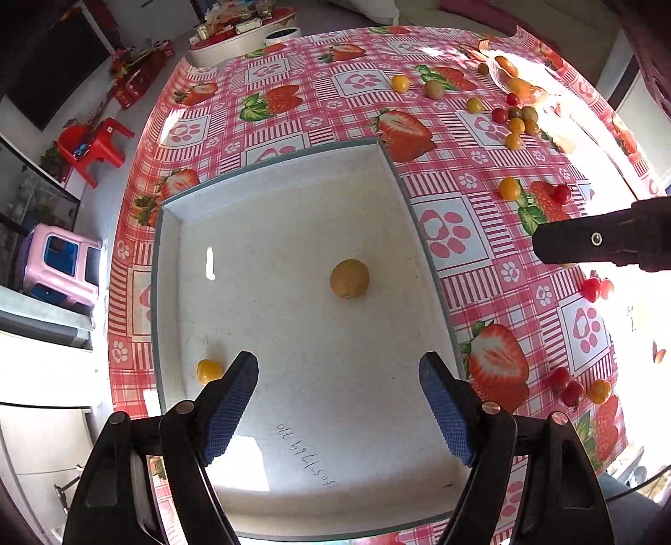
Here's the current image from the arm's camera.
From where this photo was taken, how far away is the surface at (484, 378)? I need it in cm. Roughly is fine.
Measured from the camera, the surface at (484, 378) is 16 centimetres away.
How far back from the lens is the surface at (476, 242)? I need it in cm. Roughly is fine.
The surface at (476, 242) appears at a camera distance of 19 centimetres.
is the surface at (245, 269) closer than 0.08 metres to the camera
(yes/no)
No
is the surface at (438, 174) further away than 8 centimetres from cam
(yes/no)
Yes
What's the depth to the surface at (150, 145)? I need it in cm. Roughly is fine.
In camera coordinates, the surface at (150, 145) has a depth of 22 centimetres.
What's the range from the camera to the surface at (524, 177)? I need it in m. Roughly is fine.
In this image, the depth of the surface at (524, 177) is roughly 0.20 metres.
